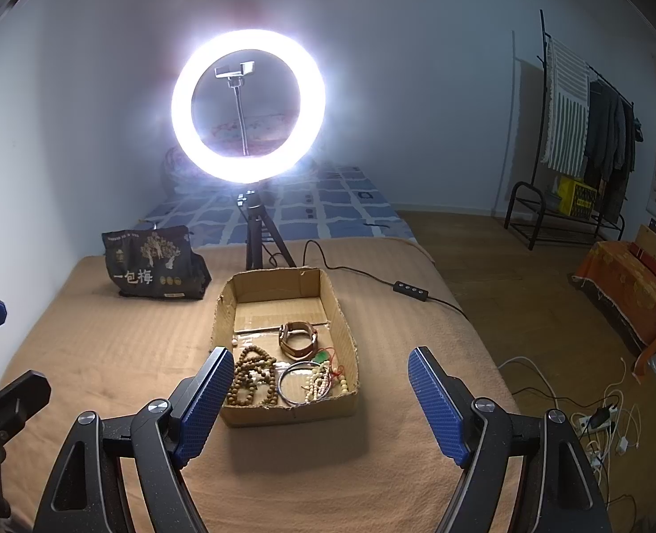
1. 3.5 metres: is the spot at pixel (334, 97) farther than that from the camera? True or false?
false
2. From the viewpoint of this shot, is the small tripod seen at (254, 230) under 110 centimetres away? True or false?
true
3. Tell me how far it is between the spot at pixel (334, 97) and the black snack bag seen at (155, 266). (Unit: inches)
roughly 56.5 inches
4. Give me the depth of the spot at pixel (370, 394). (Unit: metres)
I'd estimate 0.329 metres.
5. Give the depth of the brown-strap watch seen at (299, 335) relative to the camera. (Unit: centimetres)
Roughly 41.4 centimetres from the viewpoint.
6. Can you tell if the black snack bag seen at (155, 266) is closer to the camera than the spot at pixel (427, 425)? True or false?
false
